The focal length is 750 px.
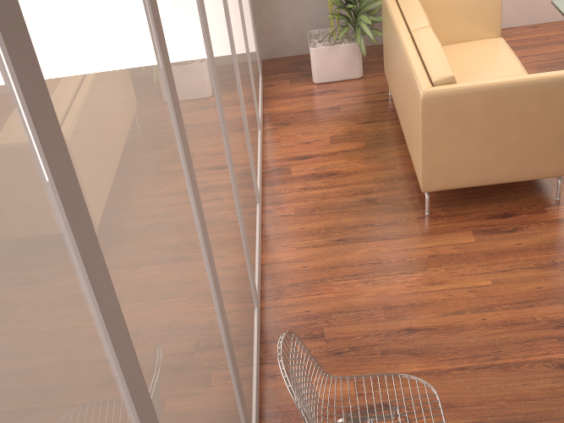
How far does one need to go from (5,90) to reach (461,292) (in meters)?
3.29

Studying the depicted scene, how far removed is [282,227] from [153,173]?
114 inches

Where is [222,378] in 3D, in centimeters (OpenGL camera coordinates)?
(-20, -56, -248)

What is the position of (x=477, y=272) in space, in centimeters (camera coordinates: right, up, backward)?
(106, -34, -407)

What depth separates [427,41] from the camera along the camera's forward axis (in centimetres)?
469

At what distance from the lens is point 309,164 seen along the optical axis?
5.31 m

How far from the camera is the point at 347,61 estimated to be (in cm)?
634

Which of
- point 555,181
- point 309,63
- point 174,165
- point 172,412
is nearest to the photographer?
point 172,412

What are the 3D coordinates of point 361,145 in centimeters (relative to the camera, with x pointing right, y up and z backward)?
(57, 46, -544)

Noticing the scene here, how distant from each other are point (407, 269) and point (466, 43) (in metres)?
2.26

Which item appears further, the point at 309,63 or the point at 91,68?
the point at 309,63

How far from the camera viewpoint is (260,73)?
640cm

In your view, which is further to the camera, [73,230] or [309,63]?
[309,63]

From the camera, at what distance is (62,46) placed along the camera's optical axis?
1249 millimetres

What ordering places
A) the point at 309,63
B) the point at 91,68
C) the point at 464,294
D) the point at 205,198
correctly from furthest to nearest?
the point at 309,63
the point at 464,294
the point at 205,198
the point at 91,68

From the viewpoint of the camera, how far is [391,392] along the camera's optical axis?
3411mm

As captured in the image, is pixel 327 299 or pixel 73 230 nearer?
pixel 73 230

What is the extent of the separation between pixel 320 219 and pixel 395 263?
2.19ft

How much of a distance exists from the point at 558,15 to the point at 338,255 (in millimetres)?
3857

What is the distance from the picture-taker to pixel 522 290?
390 centimetres

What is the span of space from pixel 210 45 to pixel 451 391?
6.10 ft

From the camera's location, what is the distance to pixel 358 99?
20.0 feet

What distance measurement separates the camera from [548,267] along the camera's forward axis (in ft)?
13.2
